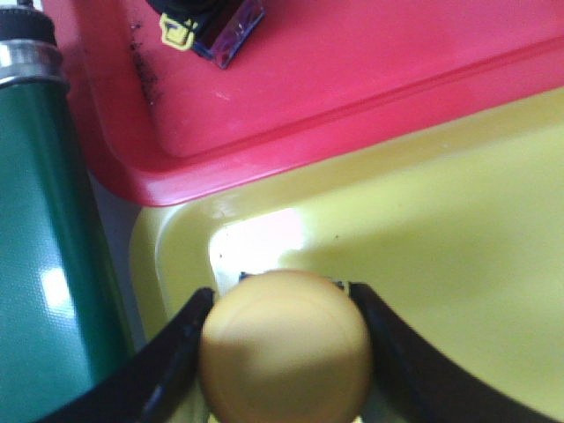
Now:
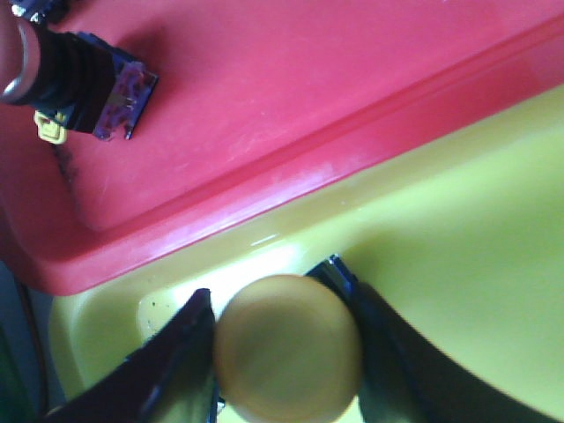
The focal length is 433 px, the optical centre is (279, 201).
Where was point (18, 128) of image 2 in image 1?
[109, 41]
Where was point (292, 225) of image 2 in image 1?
[388, 163]
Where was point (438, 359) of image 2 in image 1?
on the gripper
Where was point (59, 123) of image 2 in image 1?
[189, 30]
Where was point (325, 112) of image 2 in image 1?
[424, 68]
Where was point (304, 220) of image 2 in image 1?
[400, 161]
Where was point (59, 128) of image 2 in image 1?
[187, 35]
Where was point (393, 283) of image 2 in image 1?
[470, 228]
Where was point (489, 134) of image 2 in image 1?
out of view
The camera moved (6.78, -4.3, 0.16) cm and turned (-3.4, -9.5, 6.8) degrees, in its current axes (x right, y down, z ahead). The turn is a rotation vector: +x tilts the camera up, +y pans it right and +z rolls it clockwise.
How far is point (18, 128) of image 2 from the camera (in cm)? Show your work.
Match in image 1: (109, 41)
Lens distortion: small
Without the rotation = (109, 41) rotated by (3.4, 9.5, -6.8) degrees = (166, 37)
Disparity in x = 166 - 18 = 148 px
Pixels from centre = 166 - 279 = -113 px
Depth = (focal length * move right - pixels from centre * move ahead) / disparity = (433 * 6.78 - (-113) * 0.16) / 148 = (2935.74 - (-18.08)) / 148 = 2953.82 / 148 = 20.0 cm
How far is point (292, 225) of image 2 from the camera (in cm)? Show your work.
Match in image 1: (388, 163)
Lens distortion: small
Without the rotation = (388, 163) rotated by (3.4, 9.5, -6.8) degrees = (462, 116)
Disparity in x = 462 - 292 = 170 px
Pixels from centre = 462 - 279 = 183 px
Depth = (focal length * move right - pixels from centre * move ahead) / disparity = (433 * 6.78 - 183 * 0.16) / 170 = (2935.74 - 29.28) / 170 = 2906.46 / 170 = 17.1 cm
